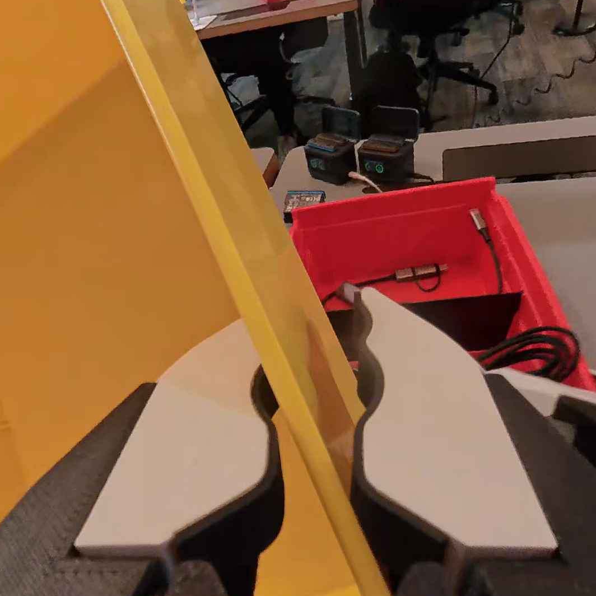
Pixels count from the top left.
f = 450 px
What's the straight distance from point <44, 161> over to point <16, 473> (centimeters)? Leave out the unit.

16.0

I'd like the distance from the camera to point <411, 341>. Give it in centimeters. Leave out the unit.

10.3

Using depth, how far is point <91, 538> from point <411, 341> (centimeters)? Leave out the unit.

7.3

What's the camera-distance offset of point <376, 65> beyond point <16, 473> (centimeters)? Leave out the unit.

190.7

